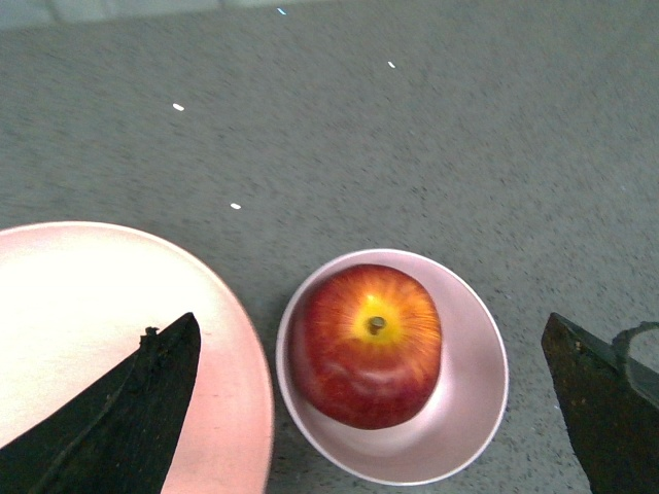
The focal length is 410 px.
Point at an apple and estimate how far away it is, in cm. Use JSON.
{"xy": [366, 346], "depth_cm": 18.2}
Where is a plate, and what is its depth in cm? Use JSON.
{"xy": [82, 309], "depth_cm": 23.7}
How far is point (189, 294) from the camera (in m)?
0.238
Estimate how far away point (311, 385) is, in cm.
18.7
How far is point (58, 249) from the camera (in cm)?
23.7
